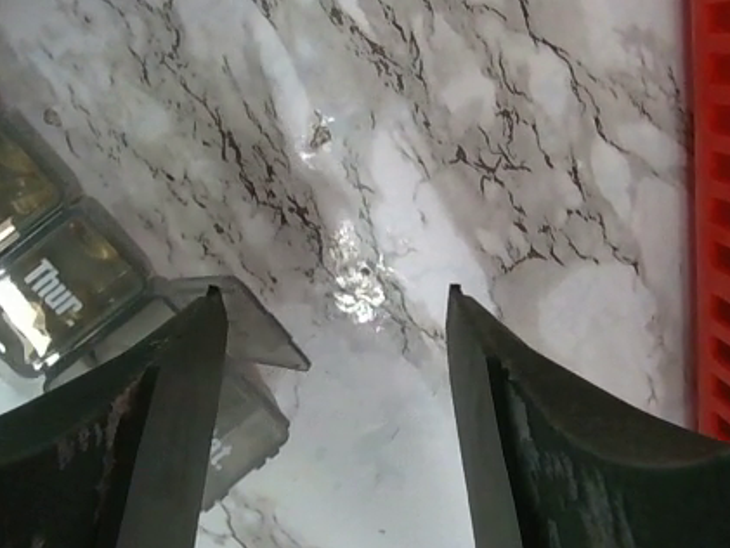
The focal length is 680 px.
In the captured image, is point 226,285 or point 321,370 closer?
point 226,285

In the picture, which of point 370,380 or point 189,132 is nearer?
point 189,132

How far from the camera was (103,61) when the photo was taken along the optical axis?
0.169 metres

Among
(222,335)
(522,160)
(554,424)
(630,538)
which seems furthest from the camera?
(522,160)

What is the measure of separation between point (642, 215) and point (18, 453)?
0.204 metres

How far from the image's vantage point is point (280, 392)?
8.25 inches

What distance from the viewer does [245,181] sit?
0.187 m

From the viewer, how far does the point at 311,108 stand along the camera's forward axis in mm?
186

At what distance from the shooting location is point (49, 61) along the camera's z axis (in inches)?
6.52

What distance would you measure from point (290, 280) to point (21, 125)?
0.269ft

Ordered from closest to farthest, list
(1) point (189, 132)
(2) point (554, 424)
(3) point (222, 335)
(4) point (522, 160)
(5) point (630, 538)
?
(5) point (630, 538) < (2) point (554, 424) < (3) point (222, 335) < (1) point (189, 132) < (4) point (522, 160)

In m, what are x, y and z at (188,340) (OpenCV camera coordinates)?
(-0.031, 0.011, 0.120)

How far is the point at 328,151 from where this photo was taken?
0.191 meters

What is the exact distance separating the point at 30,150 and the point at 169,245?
4.5 cm

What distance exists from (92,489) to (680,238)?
8.26 inches

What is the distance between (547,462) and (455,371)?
6.4 centimetres

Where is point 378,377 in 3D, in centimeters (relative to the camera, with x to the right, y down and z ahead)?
(0.4, 3.2, 21.7)

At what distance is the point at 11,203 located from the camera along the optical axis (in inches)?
6.04

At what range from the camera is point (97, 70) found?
0.169 metres

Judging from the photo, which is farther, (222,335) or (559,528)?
(222,335)

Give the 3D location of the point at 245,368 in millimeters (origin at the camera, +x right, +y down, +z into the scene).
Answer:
(-34, 27, 197)

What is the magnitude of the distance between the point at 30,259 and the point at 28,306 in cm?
1.1

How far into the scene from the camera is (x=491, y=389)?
0.319 ft
